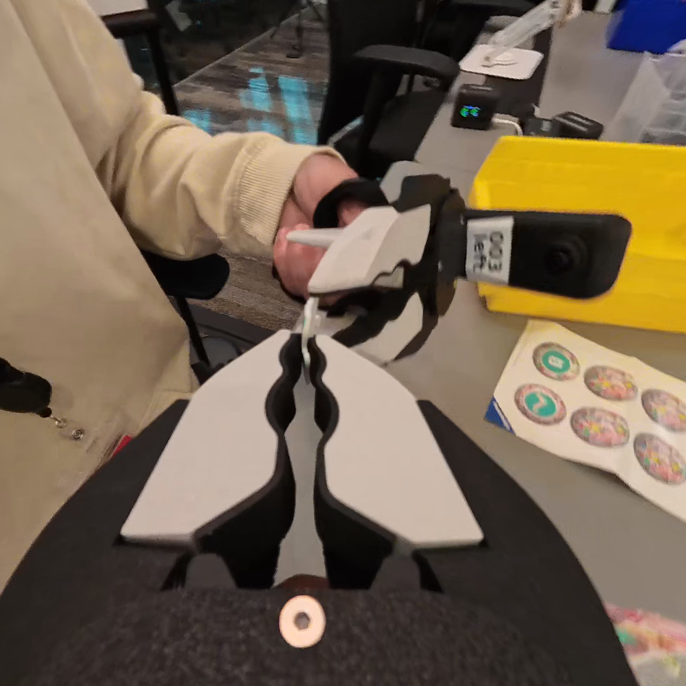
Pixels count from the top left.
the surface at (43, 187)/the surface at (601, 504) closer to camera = The surface at (43, 187).
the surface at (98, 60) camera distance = 29.7 cm.
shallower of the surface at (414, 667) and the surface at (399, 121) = The surface at (414, 667).
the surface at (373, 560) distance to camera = 6.7 cm.
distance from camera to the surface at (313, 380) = 12.5 cm.
